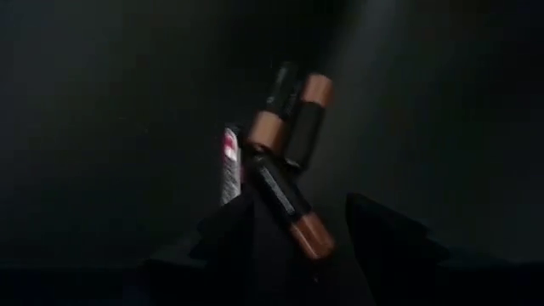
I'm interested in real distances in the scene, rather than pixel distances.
The direct distance between the point at 158,184 and the point at 304,239 works out to 71 millimetres.
The camera is separated from the point at 158,184 by 127 millimetres.
The range offset of the point at 304,36 beyond the point at 95,240 is 46 millimetres.
